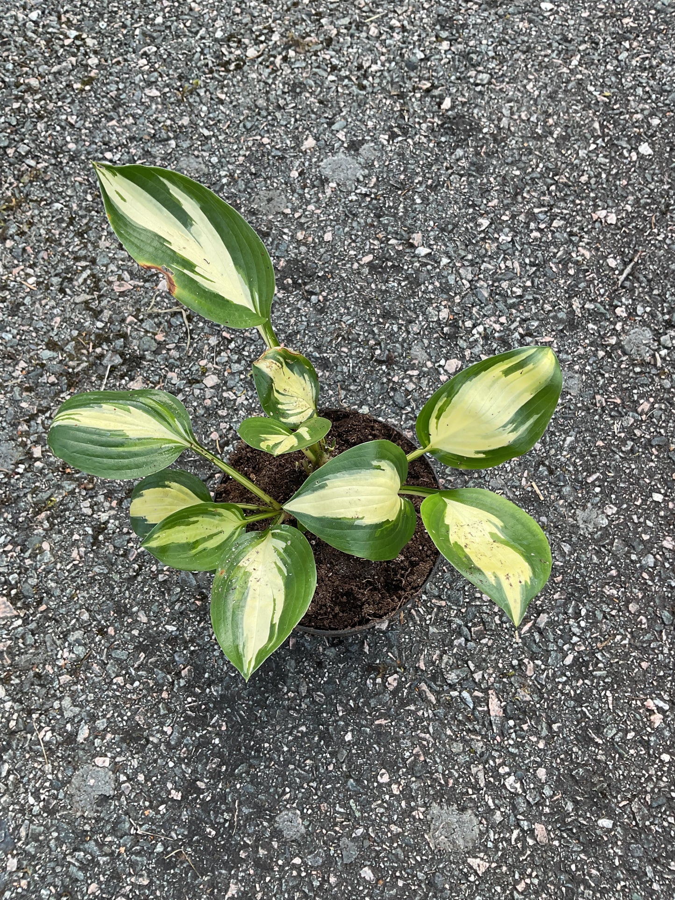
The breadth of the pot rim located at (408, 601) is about 5.9 inches.
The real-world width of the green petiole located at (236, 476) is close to 0.2 inches.
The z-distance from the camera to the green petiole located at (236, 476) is 25.6 inches.
